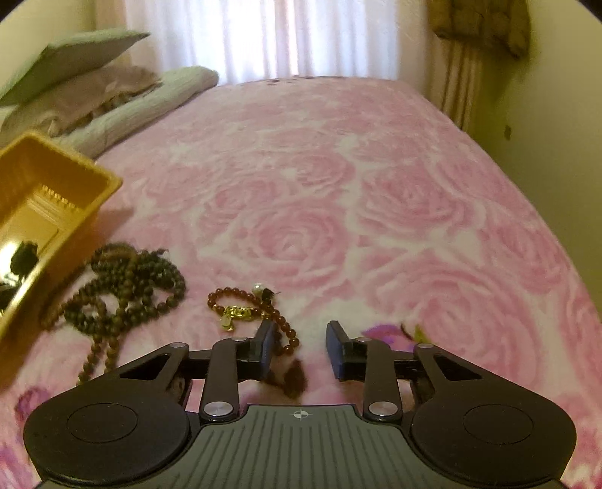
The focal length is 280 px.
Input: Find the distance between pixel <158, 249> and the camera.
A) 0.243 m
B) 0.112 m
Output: A
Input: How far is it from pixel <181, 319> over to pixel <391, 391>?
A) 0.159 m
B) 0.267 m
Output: A
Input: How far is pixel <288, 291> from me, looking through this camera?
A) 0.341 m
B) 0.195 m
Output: B
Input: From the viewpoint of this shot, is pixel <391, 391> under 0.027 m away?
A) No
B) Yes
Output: A
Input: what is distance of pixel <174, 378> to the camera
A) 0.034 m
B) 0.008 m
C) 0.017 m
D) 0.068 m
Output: D
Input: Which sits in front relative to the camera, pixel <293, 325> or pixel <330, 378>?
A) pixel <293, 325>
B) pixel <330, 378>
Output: B
